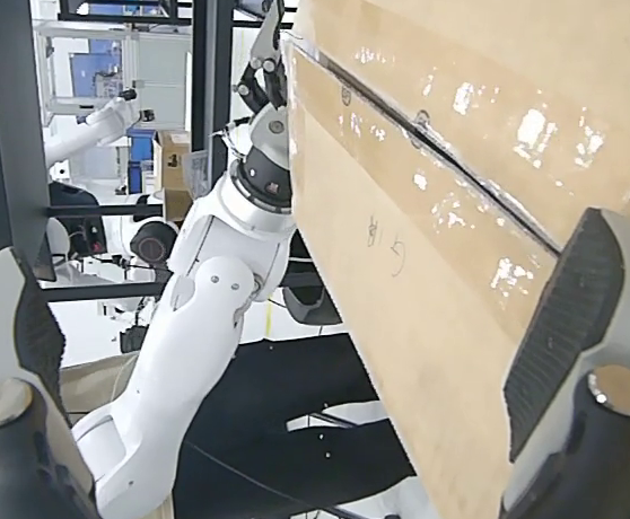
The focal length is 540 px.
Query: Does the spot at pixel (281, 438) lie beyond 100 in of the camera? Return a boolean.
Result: false
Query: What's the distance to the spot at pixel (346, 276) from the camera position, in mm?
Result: The camera is 285 mm from the spot at pixel (346, 276).
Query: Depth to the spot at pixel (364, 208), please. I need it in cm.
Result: Depth: 25.4 cm.
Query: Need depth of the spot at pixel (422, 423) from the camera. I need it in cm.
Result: 21.8 cm from the camera.
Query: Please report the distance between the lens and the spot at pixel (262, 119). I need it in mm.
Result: Maybe 411 mm.
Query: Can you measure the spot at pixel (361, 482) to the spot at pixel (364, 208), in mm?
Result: approx 987 mm
